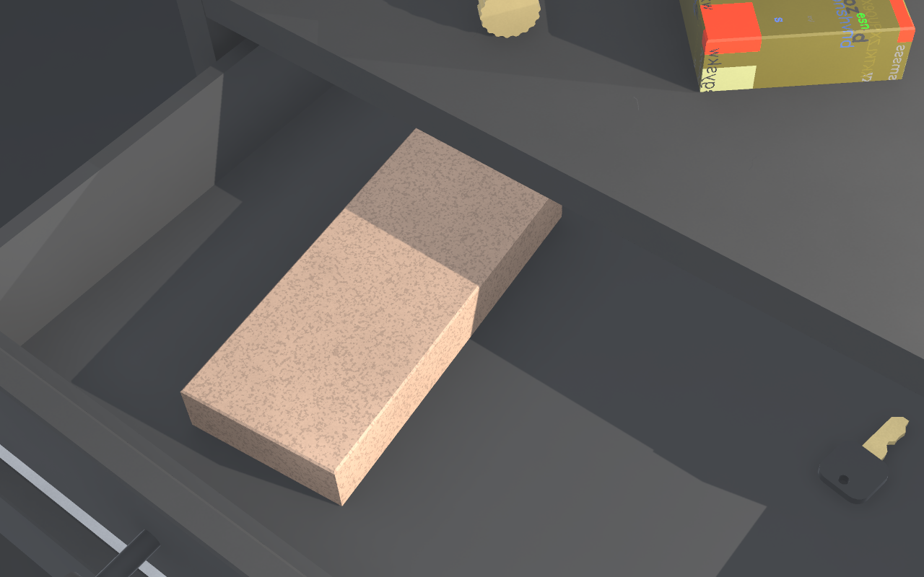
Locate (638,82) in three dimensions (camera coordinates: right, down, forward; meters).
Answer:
(0.068, -0.079, 0.510)

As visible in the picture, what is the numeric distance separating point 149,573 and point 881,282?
295mm

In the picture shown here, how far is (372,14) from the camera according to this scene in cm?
54.3

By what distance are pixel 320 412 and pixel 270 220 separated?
125 millimetres

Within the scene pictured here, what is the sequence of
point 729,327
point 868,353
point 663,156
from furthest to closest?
1. point 729,327
2. point 663,156
3. point 868,353

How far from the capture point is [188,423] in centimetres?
52.1

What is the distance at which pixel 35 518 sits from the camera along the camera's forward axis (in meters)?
0.524

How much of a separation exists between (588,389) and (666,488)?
52mm

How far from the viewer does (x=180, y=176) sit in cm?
58.1

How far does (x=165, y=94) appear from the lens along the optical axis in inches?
46.87

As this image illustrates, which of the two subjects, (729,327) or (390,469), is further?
(729,327)

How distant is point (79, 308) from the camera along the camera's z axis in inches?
22.08

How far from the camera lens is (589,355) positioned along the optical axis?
53.3 centimetres

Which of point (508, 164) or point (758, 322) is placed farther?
point (758, 322)

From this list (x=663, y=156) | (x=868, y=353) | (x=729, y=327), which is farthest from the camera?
(x=729, y=327)

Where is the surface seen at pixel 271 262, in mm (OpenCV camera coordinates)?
(-82, -11, 572)

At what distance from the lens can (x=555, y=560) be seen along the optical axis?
0.477 metres

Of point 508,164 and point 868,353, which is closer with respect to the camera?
point 868,353

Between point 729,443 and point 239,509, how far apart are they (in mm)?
188

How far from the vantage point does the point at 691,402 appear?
1.695 feet

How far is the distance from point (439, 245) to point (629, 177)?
3.79 inches

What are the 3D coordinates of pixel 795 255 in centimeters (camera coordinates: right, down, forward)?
(11.3, -1.1, 45.2)

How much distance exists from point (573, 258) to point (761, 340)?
0.086m
